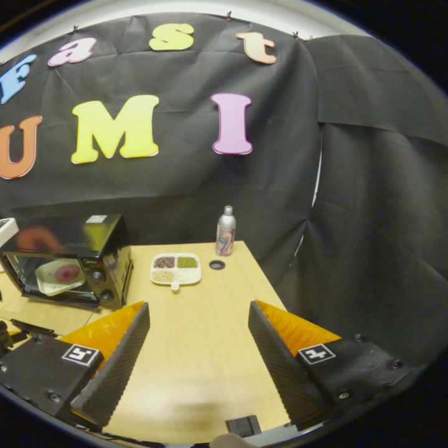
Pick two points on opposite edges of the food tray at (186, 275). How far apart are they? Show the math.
True span: about 15.8 cm
Opposite edges: (150, 272), (201, 272)
Apparent span = 201 - 150 = 51 px
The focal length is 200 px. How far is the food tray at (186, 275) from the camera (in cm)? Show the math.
Distance from the camera = focal length * true span / apparent span = 200 * 15.8 / 51 = 62.0 cm
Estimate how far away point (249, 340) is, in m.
0.370
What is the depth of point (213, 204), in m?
0.810
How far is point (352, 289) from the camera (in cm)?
59.6
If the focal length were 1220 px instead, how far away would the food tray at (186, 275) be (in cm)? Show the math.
Distance from the camera = focal length * true span / apparent span = 1220 * 15.8 / 51 = 378.0 cm
